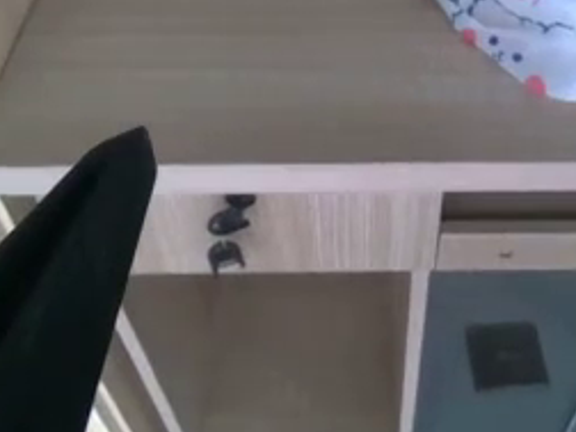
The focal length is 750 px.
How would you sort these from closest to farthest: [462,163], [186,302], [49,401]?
1. [49,401]
2. [462,163]
3. [186,302]

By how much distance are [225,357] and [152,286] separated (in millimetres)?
253

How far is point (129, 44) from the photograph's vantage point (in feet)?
1.767

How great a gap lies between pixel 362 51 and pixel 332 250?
144 millimetres

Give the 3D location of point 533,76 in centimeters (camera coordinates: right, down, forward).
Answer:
(16.6, -9.4, 48.7)

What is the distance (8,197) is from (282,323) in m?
0.497

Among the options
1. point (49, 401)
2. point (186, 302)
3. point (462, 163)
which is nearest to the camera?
point (49, 401)

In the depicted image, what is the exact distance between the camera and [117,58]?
529 millimetres

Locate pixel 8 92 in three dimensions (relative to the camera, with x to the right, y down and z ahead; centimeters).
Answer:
(-18.4, -8.2, 51.6)

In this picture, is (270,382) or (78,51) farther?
(270,382)

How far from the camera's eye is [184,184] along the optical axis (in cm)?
47.6

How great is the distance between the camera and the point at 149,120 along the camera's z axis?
1.615 ft

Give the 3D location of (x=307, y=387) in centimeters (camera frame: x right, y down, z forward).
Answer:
(2.6, 20.6, 91.7)

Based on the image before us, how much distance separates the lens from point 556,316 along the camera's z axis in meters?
1.033

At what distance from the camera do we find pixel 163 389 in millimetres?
765

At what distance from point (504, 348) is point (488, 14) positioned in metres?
0.626

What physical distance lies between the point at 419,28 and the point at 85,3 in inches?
9.74

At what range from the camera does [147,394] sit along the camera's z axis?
0.821 m

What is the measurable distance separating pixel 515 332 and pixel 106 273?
3.229 feet

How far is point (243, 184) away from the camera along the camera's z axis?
0.474 m

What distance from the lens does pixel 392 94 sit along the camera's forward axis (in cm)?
49.3

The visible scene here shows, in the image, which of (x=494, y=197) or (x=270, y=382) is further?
(x=270, y=382)
